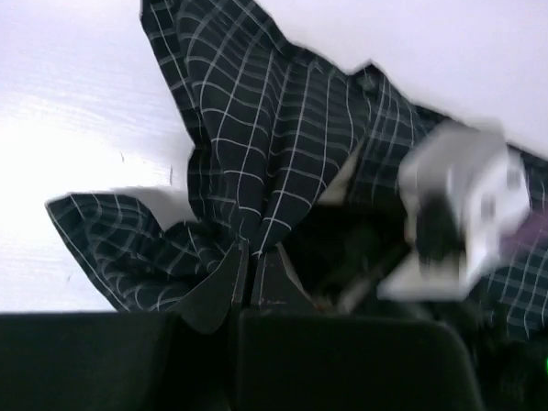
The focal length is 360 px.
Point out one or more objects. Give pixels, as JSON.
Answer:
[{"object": "pillowcase", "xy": [250, 144]}]

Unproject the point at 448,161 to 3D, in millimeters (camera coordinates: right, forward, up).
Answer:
(72, 149, 18)

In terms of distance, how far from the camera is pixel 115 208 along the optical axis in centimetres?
31.8

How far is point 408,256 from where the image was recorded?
19.1cm

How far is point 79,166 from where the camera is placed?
12.54 inches

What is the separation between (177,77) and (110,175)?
108 mm

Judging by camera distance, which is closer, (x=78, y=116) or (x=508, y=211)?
(x=508, y=211)

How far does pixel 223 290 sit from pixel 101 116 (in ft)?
0.94

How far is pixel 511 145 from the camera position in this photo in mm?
419

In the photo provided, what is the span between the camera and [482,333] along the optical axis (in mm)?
195

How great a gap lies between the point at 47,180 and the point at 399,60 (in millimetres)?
362

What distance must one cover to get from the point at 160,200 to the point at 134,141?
0.191ft

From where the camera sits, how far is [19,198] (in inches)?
12.14

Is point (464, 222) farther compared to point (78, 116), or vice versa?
point (78, 116)

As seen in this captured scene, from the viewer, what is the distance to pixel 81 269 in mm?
325

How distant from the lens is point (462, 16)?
391 millimetres

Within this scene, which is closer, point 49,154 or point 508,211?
point 508,211

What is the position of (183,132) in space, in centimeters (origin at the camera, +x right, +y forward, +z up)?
(-8.5, 33.7, 6.8)
